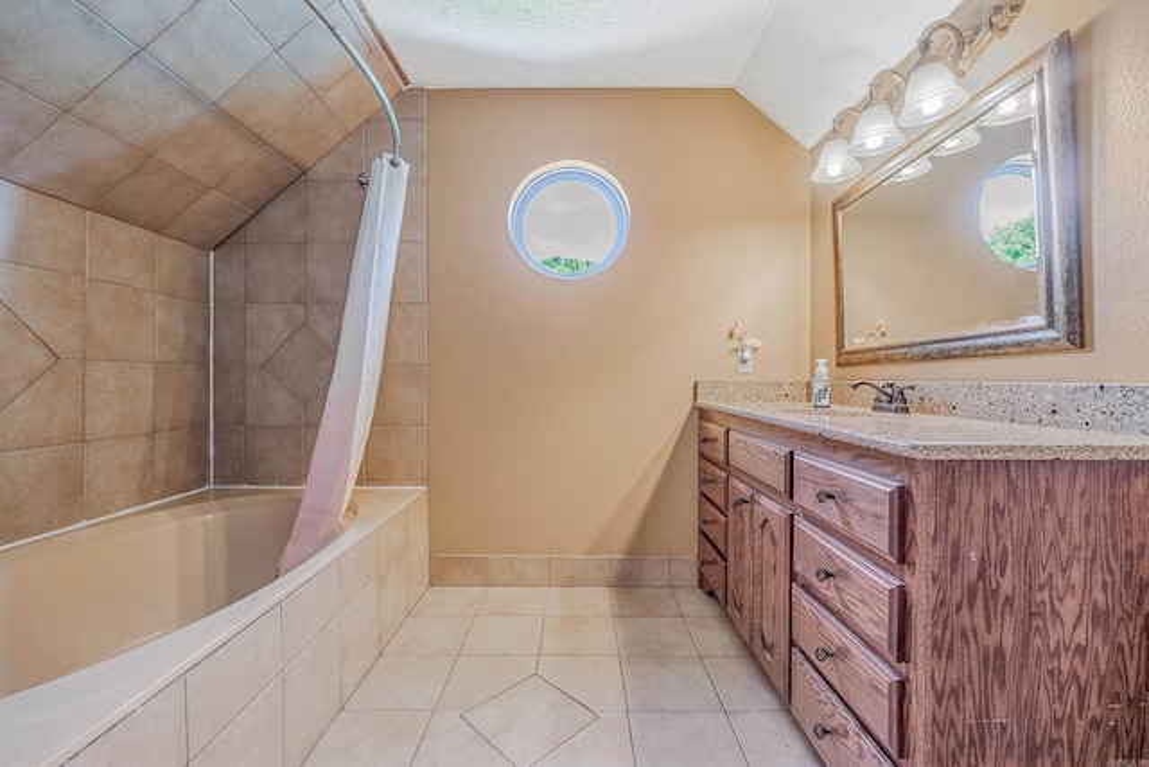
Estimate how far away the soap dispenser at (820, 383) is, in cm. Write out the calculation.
Opposite edges: (820, 358), (820, 408)
Actual span ≈ 18.2 cm
Span in pixels = 408 - 358 = 50 px
Focal length ≈ 490 px
Distance from the camera = focal length × actual span / span in pixels = 490 × 18.2 / 50 = 178.4 cm
